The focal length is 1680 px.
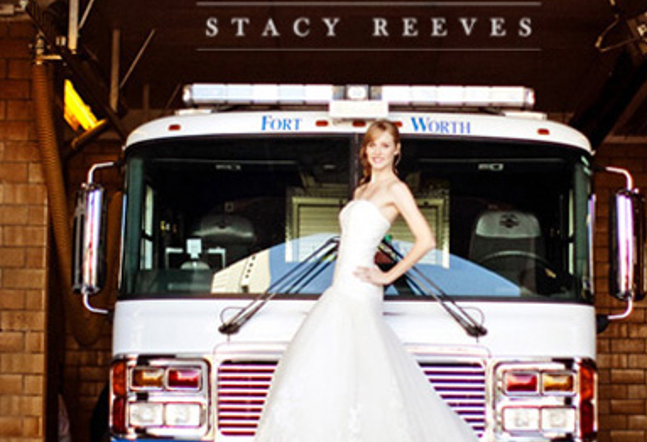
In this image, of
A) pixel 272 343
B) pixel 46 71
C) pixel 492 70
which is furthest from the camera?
pixel 492 70

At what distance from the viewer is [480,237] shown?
8411 mm

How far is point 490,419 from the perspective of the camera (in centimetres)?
807

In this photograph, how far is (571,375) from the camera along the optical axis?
817cm

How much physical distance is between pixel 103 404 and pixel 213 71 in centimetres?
396

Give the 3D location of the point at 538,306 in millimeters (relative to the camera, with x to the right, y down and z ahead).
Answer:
(1054, 419, 8244)

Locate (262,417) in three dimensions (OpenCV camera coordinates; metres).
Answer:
(-0.27, 0.89, 7.66)

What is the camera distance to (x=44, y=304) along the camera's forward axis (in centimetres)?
1195

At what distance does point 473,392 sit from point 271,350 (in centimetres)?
100

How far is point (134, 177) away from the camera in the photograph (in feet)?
28.2

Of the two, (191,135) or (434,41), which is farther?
(434,41)

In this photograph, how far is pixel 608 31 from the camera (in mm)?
12490

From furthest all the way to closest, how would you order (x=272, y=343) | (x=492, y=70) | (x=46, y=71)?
(x=492, y=70) → (x=46, y=71) → (x=272, y=343)

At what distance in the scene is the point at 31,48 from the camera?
39.2 feet

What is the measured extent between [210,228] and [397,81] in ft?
24.7

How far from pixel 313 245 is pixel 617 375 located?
8265 millimetres

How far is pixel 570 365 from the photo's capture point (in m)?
8.17

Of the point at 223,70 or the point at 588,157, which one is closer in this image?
the point at 588,157

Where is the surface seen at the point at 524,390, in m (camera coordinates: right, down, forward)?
(0.97, 0.82, 8.10)

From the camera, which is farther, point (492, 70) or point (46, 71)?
point (492, 70)

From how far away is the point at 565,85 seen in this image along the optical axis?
15788mm

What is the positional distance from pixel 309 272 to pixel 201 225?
0.62 m

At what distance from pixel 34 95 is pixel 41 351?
71.3 inches
